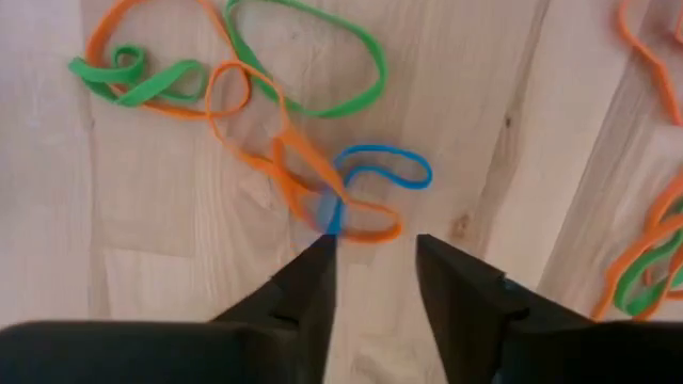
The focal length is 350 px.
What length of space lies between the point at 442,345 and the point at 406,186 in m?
0.093

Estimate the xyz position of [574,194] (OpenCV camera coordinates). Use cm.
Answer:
(11.6, 0.0, 17.2)

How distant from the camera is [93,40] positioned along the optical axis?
0.143m

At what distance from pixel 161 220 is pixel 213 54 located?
0.280ft

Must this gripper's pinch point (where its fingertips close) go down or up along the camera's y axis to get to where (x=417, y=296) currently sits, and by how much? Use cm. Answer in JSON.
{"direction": "down", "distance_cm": 3.7}

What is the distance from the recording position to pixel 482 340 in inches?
2.56

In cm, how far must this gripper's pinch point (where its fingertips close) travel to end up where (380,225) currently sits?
6.7

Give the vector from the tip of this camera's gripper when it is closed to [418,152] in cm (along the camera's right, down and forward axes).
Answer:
(2.5, -4.0, 5.4)

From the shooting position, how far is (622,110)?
158 millimetres

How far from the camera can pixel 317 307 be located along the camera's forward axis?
7.4 cm

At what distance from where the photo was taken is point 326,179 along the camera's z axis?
16.7 centimetres

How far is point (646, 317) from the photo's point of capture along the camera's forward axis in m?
0.186

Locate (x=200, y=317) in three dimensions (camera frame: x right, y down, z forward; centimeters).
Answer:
(-8.1, 6.9, 19.3)

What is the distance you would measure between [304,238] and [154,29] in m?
0.115

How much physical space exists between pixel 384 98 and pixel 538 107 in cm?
7.1

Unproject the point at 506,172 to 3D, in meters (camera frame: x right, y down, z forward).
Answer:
(0.079, -0.011, 0.168)

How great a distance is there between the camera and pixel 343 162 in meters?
0.165

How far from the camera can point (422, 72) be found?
0.151m

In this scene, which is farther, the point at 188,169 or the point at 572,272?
the point at 572,272

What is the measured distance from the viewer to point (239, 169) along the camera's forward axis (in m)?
0.165

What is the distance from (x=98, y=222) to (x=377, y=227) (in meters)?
0.141

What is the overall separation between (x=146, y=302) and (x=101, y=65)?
12.3cm

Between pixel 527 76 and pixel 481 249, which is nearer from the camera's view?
pixel 527 76

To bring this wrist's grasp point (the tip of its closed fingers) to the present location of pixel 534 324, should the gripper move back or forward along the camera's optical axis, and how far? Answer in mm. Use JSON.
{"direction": "back", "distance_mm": 54}
